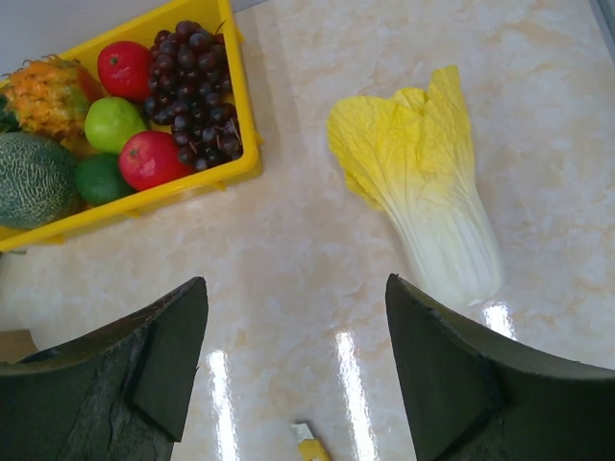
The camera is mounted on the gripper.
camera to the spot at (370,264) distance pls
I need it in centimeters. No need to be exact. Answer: Around 40cm
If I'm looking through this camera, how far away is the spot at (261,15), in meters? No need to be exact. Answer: Around 0.50m
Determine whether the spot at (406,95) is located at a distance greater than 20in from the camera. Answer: No
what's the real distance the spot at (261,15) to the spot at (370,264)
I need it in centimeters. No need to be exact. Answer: Around 36cm
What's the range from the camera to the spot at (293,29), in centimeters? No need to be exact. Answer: Around 48cm
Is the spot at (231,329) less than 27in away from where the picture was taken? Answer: Yes
